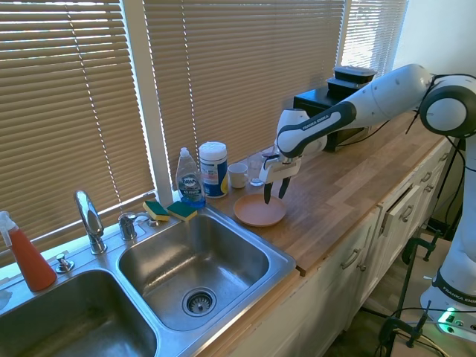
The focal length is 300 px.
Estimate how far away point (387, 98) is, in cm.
72.0
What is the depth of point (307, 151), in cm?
91.0
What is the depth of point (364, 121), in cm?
77.6
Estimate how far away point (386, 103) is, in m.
0.727
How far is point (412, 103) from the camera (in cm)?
70.7
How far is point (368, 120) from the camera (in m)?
0.771
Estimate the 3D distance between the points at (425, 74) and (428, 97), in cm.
5.3
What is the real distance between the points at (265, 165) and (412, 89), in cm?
47.1
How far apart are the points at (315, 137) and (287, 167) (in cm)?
26.2
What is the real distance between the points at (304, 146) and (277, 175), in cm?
21.0
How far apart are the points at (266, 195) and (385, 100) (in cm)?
51.4
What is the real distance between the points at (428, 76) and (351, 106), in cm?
17.1
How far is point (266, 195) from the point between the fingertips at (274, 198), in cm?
5.8
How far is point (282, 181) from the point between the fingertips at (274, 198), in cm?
7.6
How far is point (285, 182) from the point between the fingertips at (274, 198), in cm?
7.7
